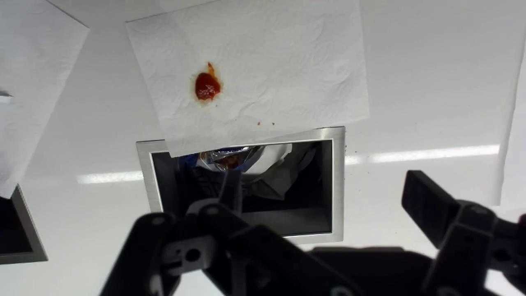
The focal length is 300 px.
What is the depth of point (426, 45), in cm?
37.5
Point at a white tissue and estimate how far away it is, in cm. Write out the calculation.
Location: (282, 46)
Edge pixels: (148, 89), (362, 45)
Apparent span = √((362 - 148)² + (89 - 45)²) = 218 px
Real span ≈ 27.8 cm
Distance = focal length · real span / apparent span = 300 · 27.8 / 218 = 38.3 cm
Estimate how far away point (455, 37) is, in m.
0.372
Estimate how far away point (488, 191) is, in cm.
44.7
